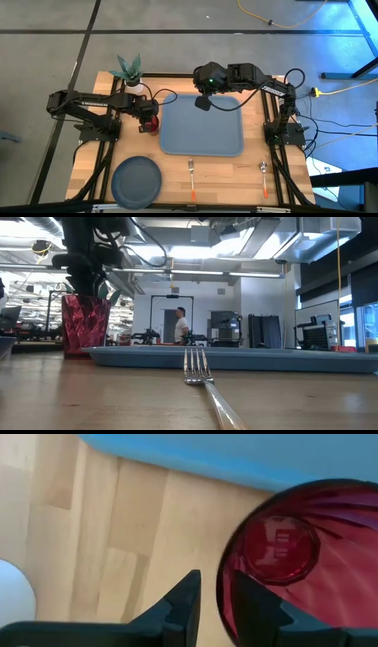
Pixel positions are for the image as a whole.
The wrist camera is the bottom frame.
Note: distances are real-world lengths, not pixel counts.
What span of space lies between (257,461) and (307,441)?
0.041m

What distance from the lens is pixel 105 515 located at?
227 mm

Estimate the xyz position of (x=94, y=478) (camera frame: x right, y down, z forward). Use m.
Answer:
(-0.093, -0.060, 0.225)

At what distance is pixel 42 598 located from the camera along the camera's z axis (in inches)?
10.11

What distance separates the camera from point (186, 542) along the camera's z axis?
21.4 cm

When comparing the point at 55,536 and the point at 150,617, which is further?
the point at 55,536

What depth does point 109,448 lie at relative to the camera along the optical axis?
0.650 feet

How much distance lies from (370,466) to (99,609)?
281 millimetres

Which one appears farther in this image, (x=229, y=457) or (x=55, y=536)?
(x=55, y=536)

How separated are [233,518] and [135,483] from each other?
9.7cm

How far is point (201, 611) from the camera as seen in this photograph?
0.221m

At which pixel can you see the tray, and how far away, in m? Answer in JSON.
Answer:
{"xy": [262, 442], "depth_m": 0.188}

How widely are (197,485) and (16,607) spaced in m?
0.225

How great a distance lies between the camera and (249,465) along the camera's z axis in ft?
0.626

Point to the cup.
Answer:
[318,561]

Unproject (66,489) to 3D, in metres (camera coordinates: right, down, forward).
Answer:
(-0.124, -0.052, 0.232)

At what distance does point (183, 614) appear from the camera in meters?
0.063

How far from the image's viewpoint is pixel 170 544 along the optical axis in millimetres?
218

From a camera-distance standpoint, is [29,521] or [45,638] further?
[29,521]
